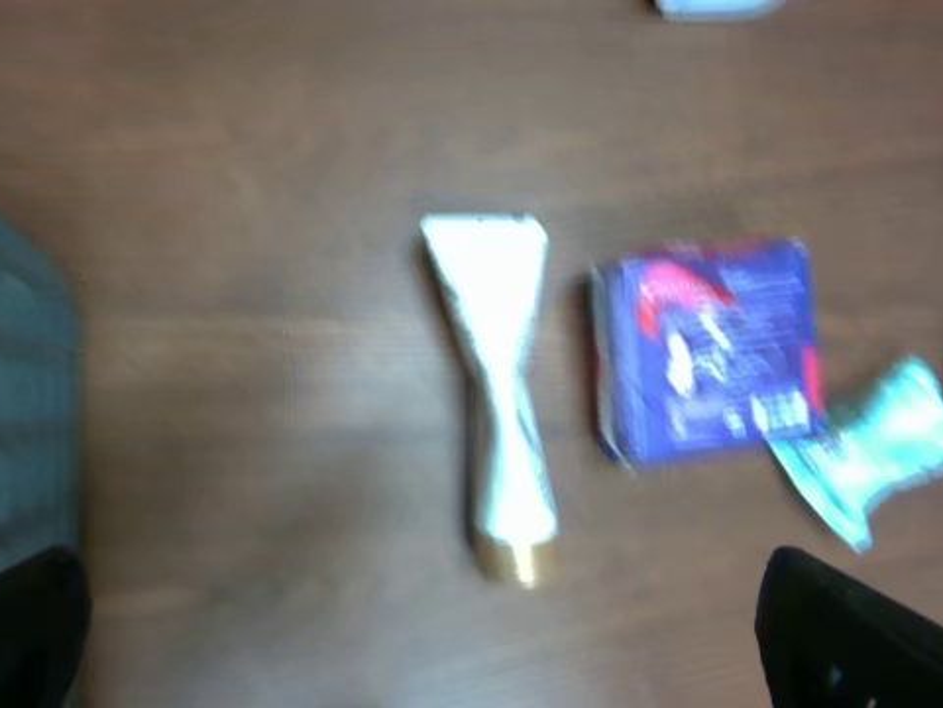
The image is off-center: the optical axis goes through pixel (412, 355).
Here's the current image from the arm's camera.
1. Suppose the camera sits at the origin with axes x forward, y right, z up. Where, in inches, is the white Pantene tube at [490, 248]?
(14.8, 1.8, 2.5)
2. What is the camera-relative position of the purple packet, in inches, with the axes x forward, y right, z up?
(14.4, 6.6, 1.0)
